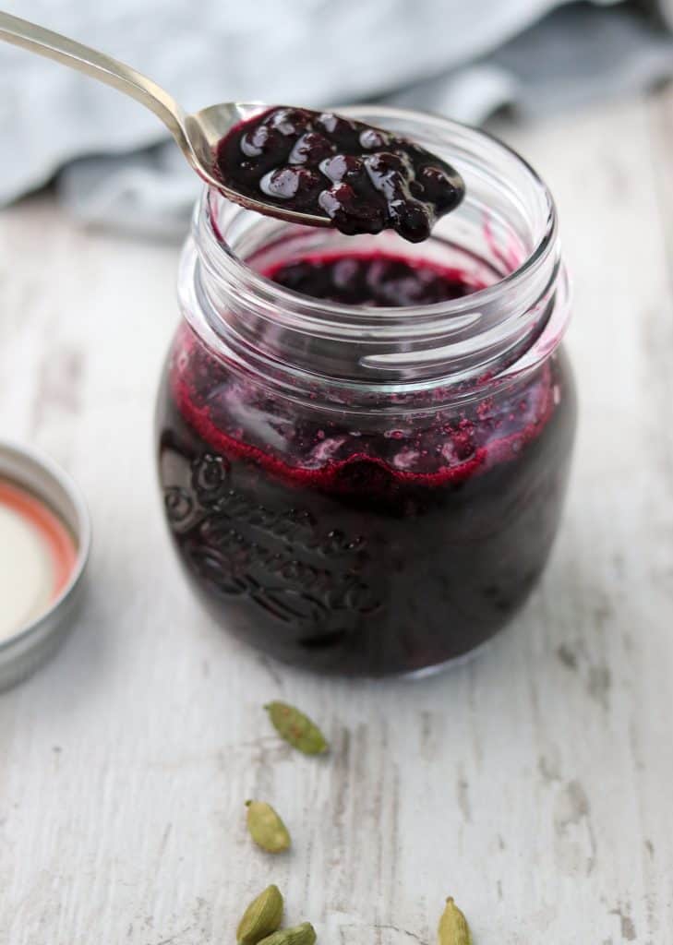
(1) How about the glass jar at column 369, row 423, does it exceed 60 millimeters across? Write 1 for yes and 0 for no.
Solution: 1
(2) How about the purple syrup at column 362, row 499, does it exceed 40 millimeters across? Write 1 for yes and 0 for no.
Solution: 1
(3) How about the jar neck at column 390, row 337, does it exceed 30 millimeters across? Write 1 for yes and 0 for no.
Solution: 1
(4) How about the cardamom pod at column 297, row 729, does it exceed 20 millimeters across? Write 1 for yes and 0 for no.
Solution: 0
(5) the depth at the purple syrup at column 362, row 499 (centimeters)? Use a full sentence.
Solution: The purple syrup at column 362, row 499 appears at a camera distance of 36.3 centimeters.
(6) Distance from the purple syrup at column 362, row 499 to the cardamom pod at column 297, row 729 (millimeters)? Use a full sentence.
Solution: The actual distance between the cardamom pod at column 297, row 729 and the purple syrup at column 362, row 499 is close to 61 millimeters.
